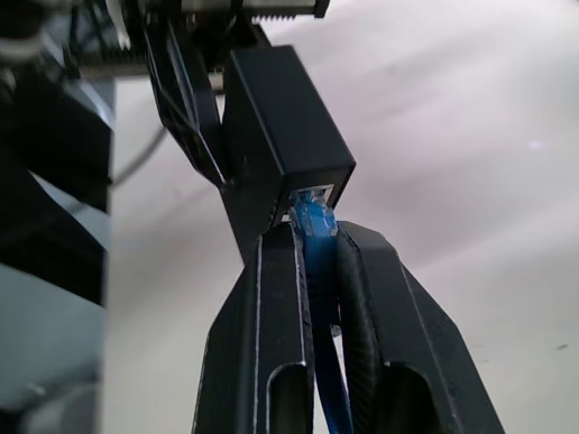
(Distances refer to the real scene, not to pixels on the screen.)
d(the point at column 230, row 153, the point at column 198, row 90) - 2.5 cm
farther-by the point at column 183, row 201 vs the point at column 267, row 280 - 24.5 cm
farthest of the point at column 198, row 90 and the point at column 391, row 249 - the point at column 198, row 90
real distance the point at column 391, row 249 to the point at column 428, row 330 - 2.0 cm
